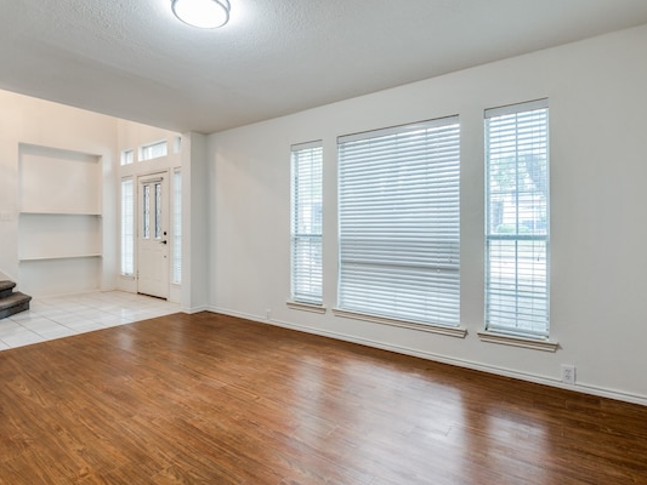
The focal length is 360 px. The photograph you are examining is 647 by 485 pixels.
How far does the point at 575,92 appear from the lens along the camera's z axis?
9.28ft

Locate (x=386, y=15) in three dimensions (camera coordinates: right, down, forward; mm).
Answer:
(416, -1520, 2410)

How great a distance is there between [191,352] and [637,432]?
3519mm

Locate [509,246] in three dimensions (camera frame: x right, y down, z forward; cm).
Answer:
(156, 3, 312)

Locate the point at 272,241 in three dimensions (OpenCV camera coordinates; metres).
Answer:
(-0.68, -0.01, 4.66)

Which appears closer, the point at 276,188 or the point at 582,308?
the point at 582,308

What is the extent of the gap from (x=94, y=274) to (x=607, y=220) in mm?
7869

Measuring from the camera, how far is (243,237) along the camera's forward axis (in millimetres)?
4976

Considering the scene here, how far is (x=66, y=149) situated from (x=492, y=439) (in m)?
7.51

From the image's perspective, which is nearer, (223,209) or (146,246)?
(223,209)

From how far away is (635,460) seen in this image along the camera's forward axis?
79.6 inches

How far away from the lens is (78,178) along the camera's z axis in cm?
657

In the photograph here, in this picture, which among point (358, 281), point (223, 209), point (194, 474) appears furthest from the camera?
point (223, 209)

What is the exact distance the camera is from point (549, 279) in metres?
2.95

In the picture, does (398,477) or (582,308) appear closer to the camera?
(398,477)

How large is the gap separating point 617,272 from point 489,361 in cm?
118

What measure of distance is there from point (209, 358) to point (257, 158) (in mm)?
2642

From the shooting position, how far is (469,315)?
10.8ft

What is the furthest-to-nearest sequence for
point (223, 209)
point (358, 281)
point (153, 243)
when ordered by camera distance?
1. point (153, 243)
2. point (223, 209)
3. point (358, 281)

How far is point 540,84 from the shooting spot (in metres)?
2.95

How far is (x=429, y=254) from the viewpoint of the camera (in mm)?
3534

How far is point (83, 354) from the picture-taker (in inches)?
137

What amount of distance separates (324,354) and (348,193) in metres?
1.75
